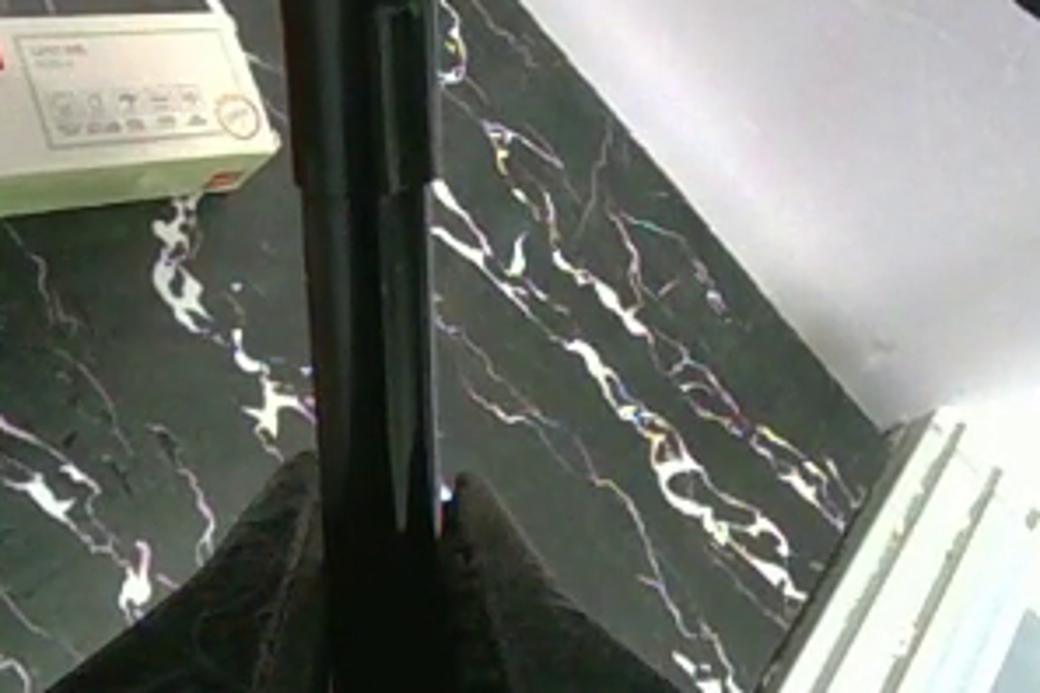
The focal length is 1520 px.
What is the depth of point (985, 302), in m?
0.68
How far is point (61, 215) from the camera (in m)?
0.51
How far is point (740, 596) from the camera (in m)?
0.62
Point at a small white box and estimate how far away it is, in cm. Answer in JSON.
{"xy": [92, 110], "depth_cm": 49.1}
